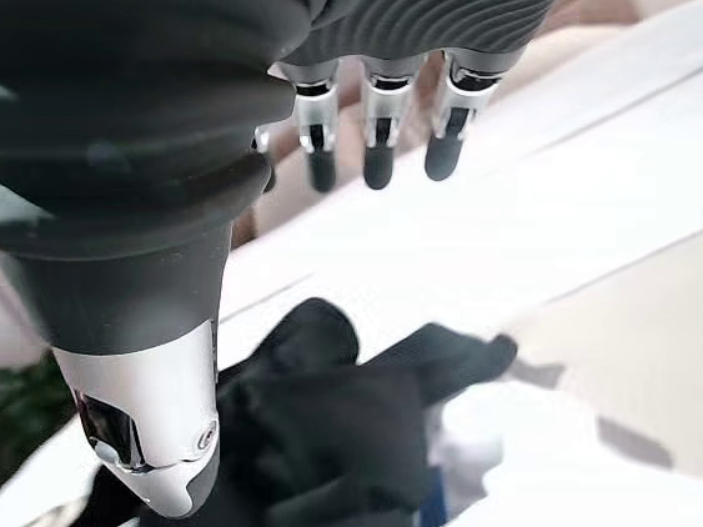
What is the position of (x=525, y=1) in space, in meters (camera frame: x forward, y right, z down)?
(0.087, 0.035, -0.053)

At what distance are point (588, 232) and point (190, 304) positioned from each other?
1.412ft

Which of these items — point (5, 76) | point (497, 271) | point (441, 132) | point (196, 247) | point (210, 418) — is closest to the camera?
point (5, 76)

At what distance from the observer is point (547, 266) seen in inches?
15.40

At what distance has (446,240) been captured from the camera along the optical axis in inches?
22.14

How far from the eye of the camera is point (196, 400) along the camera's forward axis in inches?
3.30

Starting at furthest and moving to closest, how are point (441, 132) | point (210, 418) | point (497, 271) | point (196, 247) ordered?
point (497, 271) → point (441, 132) → point (210, 418) → point (196, 247)

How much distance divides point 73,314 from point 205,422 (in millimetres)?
42

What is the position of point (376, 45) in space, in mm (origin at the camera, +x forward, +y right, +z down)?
(96, 6, -50)

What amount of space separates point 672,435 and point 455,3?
22.0cm

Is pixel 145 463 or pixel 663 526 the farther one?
pixel 663 526

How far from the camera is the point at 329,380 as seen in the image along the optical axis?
0.252 m

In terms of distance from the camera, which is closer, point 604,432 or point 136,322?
point 136,322

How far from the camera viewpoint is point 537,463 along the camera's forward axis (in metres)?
0.213

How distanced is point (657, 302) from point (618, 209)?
0.173 meters

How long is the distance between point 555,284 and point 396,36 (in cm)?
32.1

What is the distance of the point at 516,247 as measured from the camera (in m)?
0.452

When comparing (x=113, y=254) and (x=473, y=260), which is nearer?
(x=113, y=254)

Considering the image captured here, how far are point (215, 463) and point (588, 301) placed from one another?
308mm

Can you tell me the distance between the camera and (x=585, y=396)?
0.781ft

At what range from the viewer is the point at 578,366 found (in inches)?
10.28

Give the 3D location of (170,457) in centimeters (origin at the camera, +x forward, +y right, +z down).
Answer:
(8.6, -4.1, 4.5)

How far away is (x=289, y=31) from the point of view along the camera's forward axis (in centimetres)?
6.2
